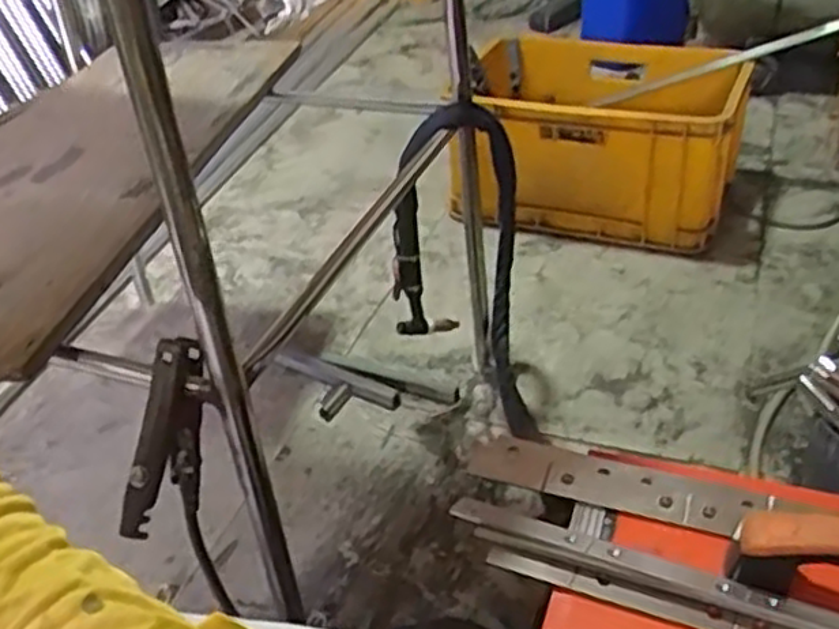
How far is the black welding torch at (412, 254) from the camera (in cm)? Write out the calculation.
Endpoints: (407, 192), (450, 331)
Physical size ≈ 19.5 cm
Size in pixels = sqrt((450 - 407)^2 + (331 - 192)^2) = 145 px
Focal length ≈ 850 px
Depth = focal length * physical size / size in pixels = 850 * 19.5 / 145 = 114.3 cm
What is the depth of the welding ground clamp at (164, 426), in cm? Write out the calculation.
Endpoints: (185, 337), (141, 540)
Physical size ≈ 16.4 cm
Size in pixels = sqrt((185 - 141)^2 + (540 - 337)^2) = 208 px
Depth = focal length * physical size / size in pixels = 850 * 16.4 / 208 = 67.0 cm
